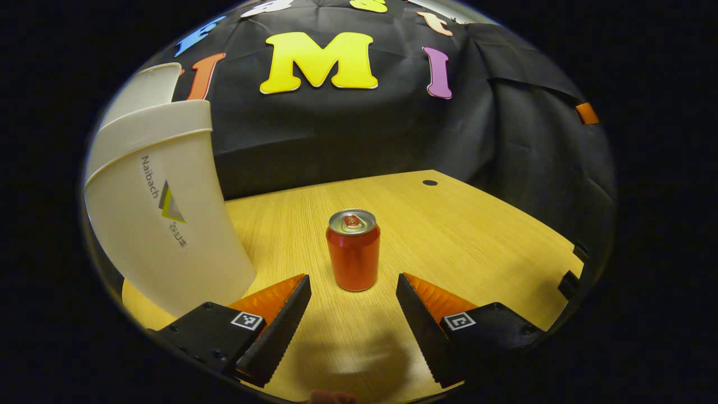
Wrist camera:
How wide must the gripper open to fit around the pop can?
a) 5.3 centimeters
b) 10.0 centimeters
a

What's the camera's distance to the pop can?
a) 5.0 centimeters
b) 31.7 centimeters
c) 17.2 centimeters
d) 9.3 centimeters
c

